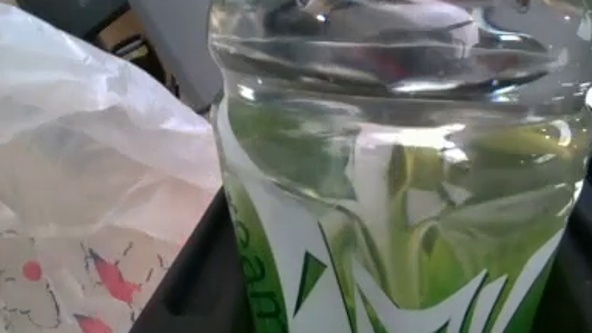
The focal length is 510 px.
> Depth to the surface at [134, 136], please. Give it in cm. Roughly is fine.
36 centimetres.
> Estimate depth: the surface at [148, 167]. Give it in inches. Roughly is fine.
15 inches.
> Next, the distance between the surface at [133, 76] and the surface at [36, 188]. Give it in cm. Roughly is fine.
10 centimetres.
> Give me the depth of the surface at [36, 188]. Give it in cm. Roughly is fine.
36 centimetres.
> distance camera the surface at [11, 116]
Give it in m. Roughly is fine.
0.31 metres.
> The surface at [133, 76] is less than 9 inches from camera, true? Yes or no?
No.
